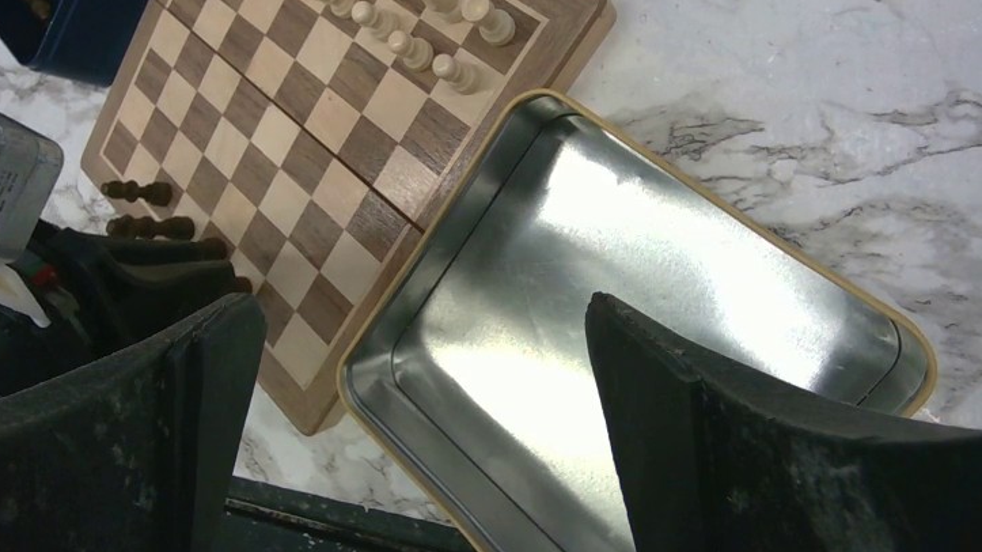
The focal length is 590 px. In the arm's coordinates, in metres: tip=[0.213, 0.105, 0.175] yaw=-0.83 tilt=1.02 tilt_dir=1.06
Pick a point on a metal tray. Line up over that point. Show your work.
Metal tray: pixel (572, 220)
Where the gripper would land: (586, 289)
Error right in the image ≈ -0.005 m
Error up in the image ≈ 0.034 m
Image right, in the arm's axes = (cos(yaw), sin(yaw)) = (cos(-0.83), sin(-0.83)) = (0.675, -0.738)
Image up, in the arm's axes = (-sin(yaw), cos(yaw)) = (0.738, 0.675)
Move = error right · image right + error up · image up = -0.005 · (0.675, -0.738) + 0.034 · (0.738, 0.675) = (0.022, 0.027) m
New position = tip + move = (0.213, 0.105) + (0.022, 0.027) = (0.235, 0.132) m
Length of the move = √(0.022² + 0.027²) = 0.035 m
Lined up already (within 0.02 m)? 0.035 ≥ 0.02, so no
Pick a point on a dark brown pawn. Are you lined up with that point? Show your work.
Dark brown pawn: pixel (124, 191)
Where the gripper would land: (586, 289)
Error right in the image ≈ -0.278 m
Error up in the image ≈ 0.063 m
Image right, in the arm's axes = (cos(yaw), sin(yaw)) = (cos(-0.83), sin(-0.83)) = (0.675, -0.738)
Image up, in the arm's axes = (-sin(yaw), cos(yaw)) = (0.738, 0.675)
Move = error right · image right + error up · image up = -0.278 · (0.675, -0.738) + 0.063 · (0.738, 0.675) = (-0.141, 0.248) m
New position = tip + move = (0.213, 0.105) + (-0.141, 0.248) = (0.072, 0.353) m
Length of the move = √((-0.141)² + 0.248²) = 0.285 m
Lined up (within 0.02 m)? 0.285 ≥ 0.02, so no
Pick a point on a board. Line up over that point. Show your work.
Board: pixel (313, 143)
Where the gripper would land: (586, 289)
Error right in the image ≈ -0.149 m
Error up in the image ≈ 0.085 m
Image right, in the arm's axes = (cos(yaw), sin(yaw)) = (cos(-0.83), sin(-0.83)) = (0.675, -0.738)
Image up, in the arm's axes = (-sin(yaw), cos(yaw)) = (0.738, 0.675)
Move = error right · image right + error up · image up = -0.149 · (0.675, -0.738) + 0.085 · (0.738, 0.675) = (-0.038, 0.167) m
New position = tip + move = (0.213, 0.105) + (-0.038, 0.167) = (0.175, 0.272) m
Length of the move = √((-0.038)² + 0.167²) = 0.171 m
Lined up already (within 0.02 m)? 0.171 ≥ 0.02, so no
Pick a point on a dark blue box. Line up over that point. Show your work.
Dark blue box: pixel (72, 48)
Where the gripper would land: (586, 289)
Error right in the image ≈ -0.359 m
Error up in the image ≈ 0.177 m
Image right, in the arm's axes = (cos(yaw), sin(yaw)) = (cos(-0.83), sin(-0.83)) = (0.675, -0.738)
Image up, in the arm's axes = (-sin(yaw), cos(yaw)) = (0.738, 0.675)
Move = error right · image right + error up · image up = -0.359 · (0.675, -0.738) + 0.177 · (0.738, 0.675) = (-0.112, 0.384) m
New position = tip + move = (0.213, 0.105) + (-0.112, 0.384) = (0.101, 0.489) m
Length of the move = √((-0.112)² + 0.384²) = 0.400 m
Lined up already (within 0.02 m)? 0.400 ≥ 0.02, so no
